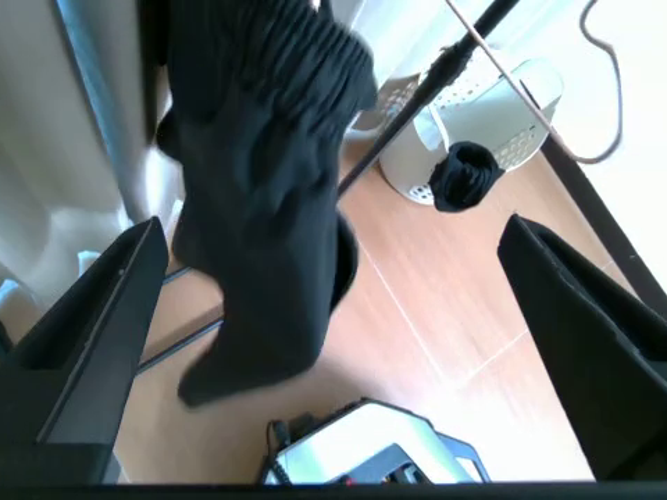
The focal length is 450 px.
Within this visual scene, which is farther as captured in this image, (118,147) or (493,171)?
(493,171)

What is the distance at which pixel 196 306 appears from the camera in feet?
3.87

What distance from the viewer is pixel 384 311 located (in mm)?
1344

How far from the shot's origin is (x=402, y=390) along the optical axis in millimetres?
1289

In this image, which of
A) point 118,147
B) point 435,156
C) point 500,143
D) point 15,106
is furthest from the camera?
point 500,143

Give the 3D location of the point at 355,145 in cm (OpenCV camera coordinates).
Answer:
(6.7, -34.0, 147.4)

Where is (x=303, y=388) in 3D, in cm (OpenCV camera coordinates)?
(-8.2, 37.0, 120.3)

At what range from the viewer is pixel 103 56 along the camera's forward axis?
46.4 centimetres

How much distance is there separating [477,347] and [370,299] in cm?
36.9

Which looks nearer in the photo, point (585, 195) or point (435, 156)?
point (435, 156)

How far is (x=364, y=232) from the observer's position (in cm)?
139.8

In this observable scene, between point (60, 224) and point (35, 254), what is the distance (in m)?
0.07

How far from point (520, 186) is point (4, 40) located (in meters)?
1.58

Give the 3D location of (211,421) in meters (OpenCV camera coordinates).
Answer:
(-0.306, 0.430, 1.110)

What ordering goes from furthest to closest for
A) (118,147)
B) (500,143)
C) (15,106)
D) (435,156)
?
(500,143), (435,156), (118,147), (15,106)

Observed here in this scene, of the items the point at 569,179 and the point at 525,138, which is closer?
the point at 525,138

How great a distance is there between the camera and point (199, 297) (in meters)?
1.19

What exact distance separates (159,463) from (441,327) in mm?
860

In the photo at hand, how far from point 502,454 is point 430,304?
0.47 m

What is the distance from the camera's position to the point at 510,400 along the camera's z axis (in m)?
1.39

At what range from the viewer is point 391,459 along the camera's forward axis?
973 millimetres

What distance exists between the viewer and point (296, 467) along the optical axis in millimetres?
910

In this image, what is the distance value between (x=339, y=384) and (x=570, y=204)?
108.9cm
